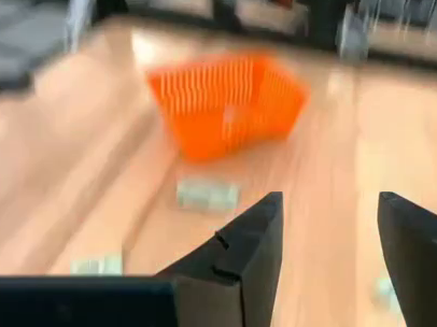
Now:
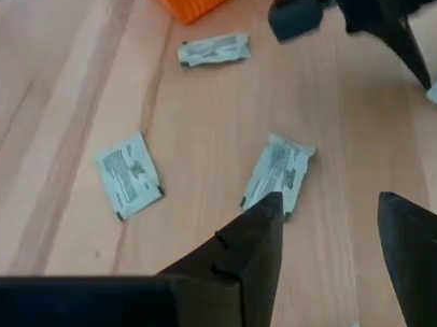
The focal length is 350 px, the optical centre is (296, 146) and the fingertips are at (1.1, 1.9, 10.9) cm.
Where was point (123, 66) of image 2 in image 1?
[124, 184]
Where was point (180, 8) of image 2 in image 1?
[190, 146]
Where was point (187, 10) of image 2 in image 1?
[196, 149]
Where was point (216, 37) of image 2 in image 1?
[214, 180]
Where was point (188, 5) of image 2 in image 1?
[198, 146]
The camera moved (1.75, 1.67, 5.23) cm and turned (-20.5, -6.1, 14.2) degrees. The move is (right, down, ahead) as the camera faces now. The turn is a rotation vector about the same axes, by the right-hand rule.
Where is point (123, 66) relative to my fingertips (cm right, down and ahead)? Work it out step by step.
Match in image 1: (124, 184)
Lens distortion: small
Without the rotation = (124, 184) rotated by (20.5, 6.1, -14.2) degrees = (166, 95)
Disparity in x = 166 - 123 = 43 px
Pixels from centre = 166 - 296 = -130 px
Depth = (focal length * move right - pixels from centre * move ahead) / disparity = (350 * 1.75 - (-130) * 5.23) / 43 = (612.5 - (-679.9)) / 43 = 1292.4 / 43 = 30.1 cm
Right of the camera = (x - centre x) * depth / focal length = (123 - 296) * 30.1 / 350 = -14.9 cm
Down from the camera = (y - centre y) * depth / focal length = (66 - 146) * 30.1 / 350 = -6.9 cm
Offset = (right, down, depth) - fingertips = (-14.9, -6.9, 30.1) - (1.1, 1.9, 10.9) = (-16.0, -8.8, 19.2) cm
If I closed now, would that point be between the fingertips? no
